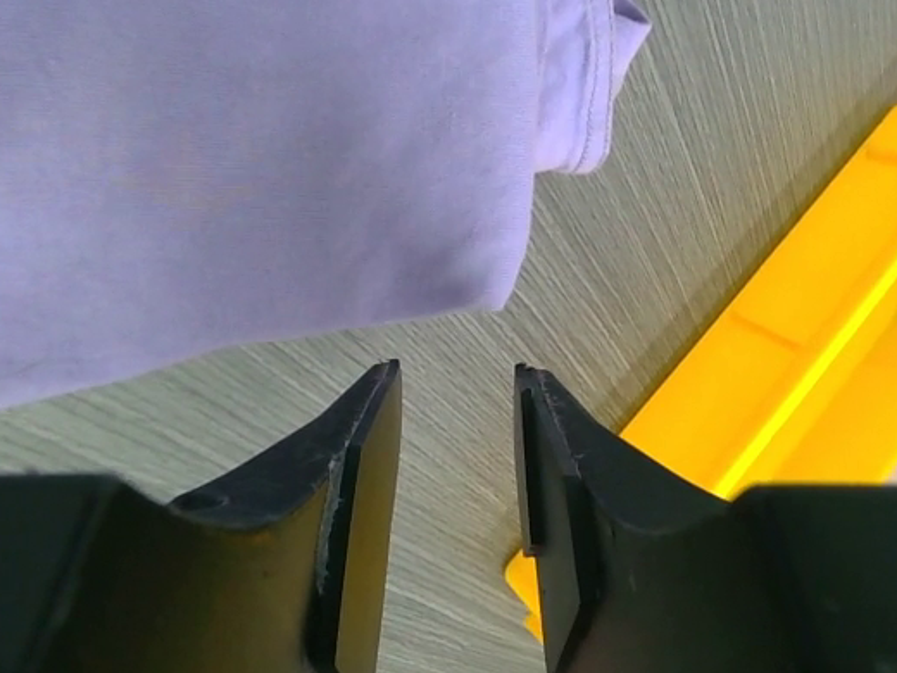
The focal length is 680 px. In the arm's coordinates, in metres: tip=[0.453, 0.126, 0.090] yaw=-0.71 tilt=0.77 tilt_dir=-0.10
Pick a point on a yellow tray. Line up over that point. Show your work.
Yellow tray: at (851, 318)
Where the gripper would land: (316, 276)
Offset right in the image ~ 0.229 m
Offset up in the image ~ -0.063 m
Image right, in the arm's axes = (cos(yaw), sin(yaw)) = (cos(-0.71), sin(-0.71)) = (0.758, -0.652)
Image up, in the arm's axes = (-sin(yaw), cos(yaw)) = (0.652, 0.758)
Move = offset right * image right + offset up * image up = 0.229 * (0.758, -0.652) + (-0.063) * (0.652, 0.758) = (0.133, -0.197) m
Goal = tip + move = (0.453, 0.126) + (0.133, -0.197) = (0.586, -0.071) m
Length of the move = sqrt(0.133**2 + (-0.197)**2) = 0.238 m
Lined up to begin with (within 0.02 m)? 0.238 >= 0.02, so no
